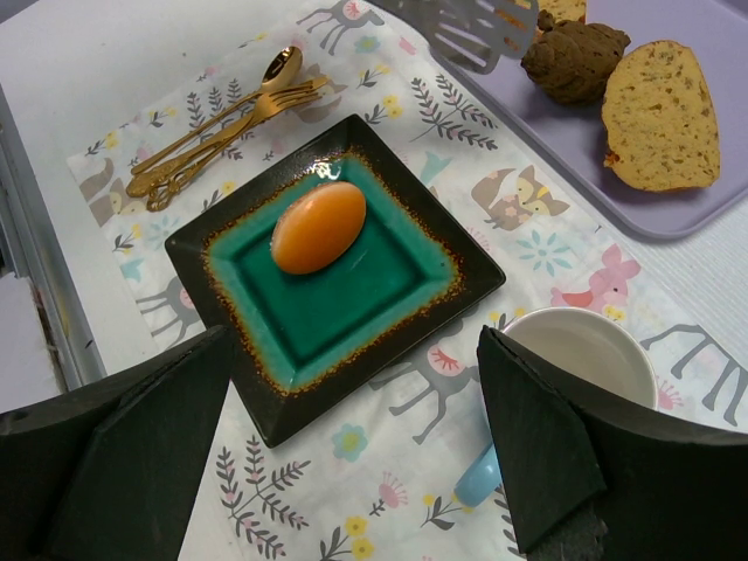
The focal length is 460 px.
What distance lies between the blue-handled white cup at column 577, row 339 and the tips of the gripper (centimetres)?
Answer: Approx. 14.6cm
